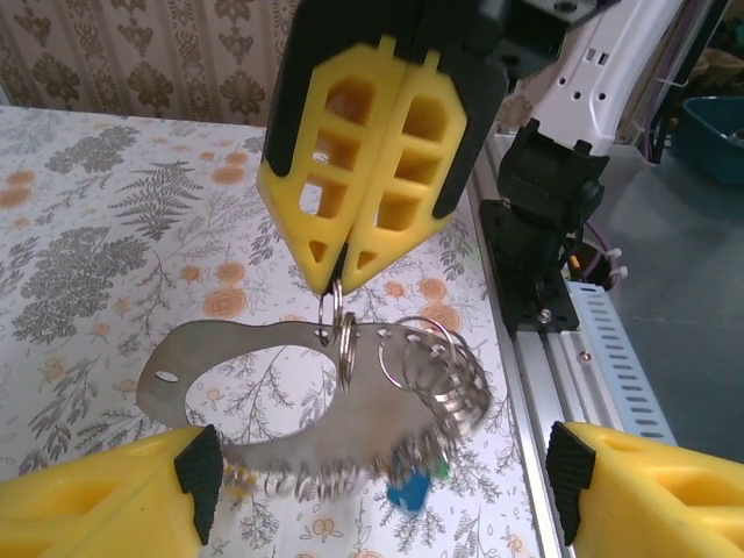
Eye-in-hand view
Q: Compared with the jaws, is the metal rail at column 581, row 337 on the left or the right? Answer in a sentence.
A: Measured against the claw, the metal rail at column 581, row 337 lies right.
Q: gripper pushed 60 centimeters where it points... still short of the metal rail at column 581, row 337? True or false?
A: false
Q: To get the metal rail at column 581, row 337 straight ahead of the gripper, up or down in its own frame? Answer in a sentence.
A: In the gripper's frame, pointing straight at the metal rail at column 581, row 337 requires the gripper to move down.
